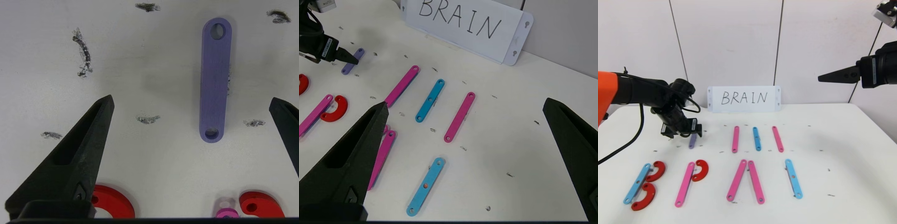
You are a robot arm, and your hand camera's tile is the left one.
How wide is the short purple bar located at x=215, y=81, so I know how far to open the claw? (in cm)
2.0

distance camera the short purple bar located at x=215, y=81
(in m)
0.139

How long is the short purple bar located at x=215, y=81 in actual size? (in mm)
88

